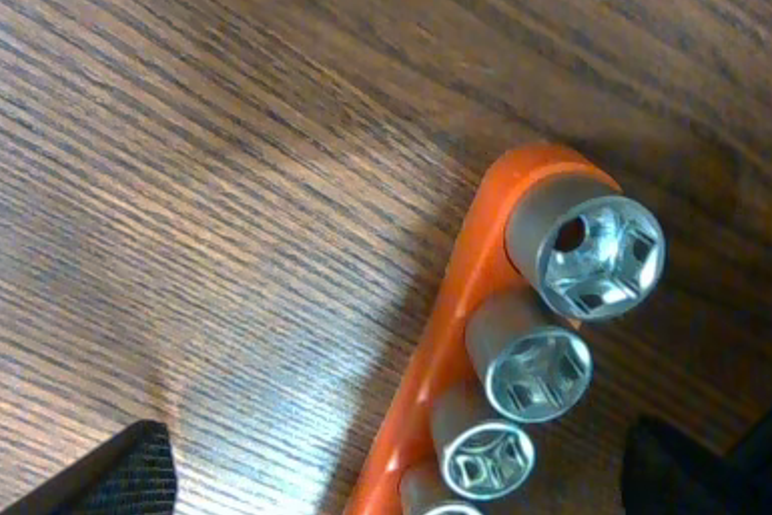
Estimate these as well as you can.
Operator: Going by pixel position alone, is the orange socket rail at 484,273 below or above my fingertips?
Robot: above
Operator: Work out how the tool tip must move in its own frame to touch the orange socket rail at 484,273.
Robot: right: 12 mm, up: 28 mm and forward: 4 mm
